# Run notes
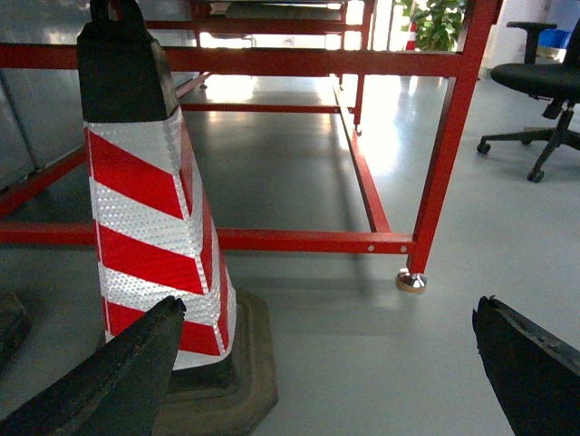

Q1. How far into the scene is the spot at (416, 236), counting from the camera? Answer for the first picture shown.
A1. 91 centimetres

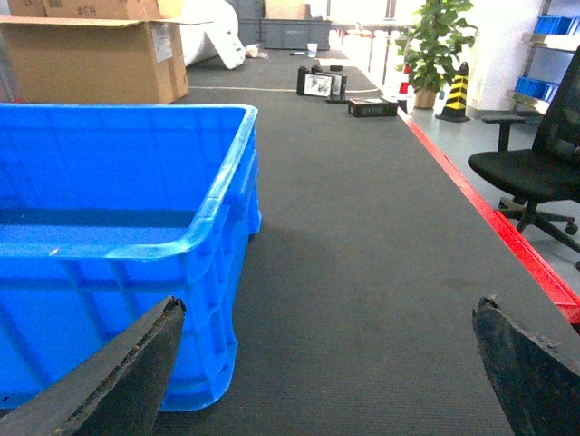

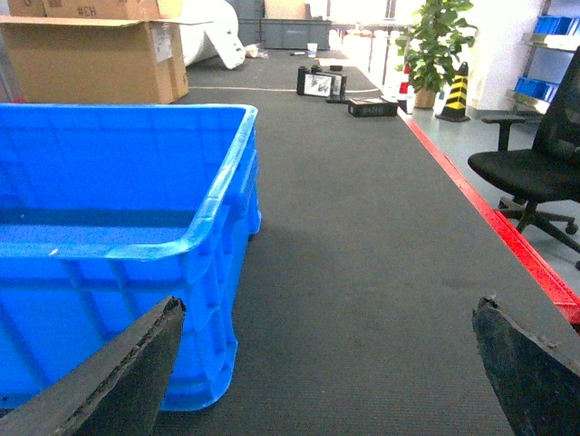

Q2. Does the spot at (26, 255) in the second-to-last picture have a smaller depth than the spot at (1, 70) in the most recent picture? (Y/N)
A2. Y

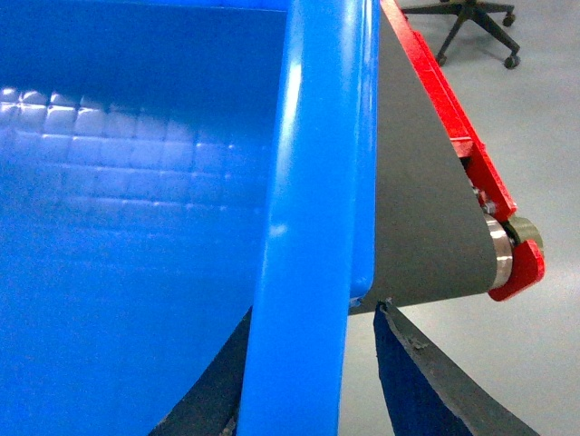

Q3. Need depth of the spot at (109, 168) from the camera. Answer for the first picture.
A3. 47 centimetres

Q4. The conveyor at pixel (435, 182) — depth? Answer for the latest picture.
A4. 42 centimetres

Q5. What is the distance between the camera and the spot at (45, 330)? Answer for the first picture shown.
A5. 82 centimetres

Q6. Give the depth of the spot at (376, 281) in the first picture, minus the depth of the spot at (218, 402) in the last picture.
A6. 96 centimetres

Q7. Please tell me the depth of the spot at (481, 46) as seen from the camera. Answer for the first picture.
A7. 60 centimetres

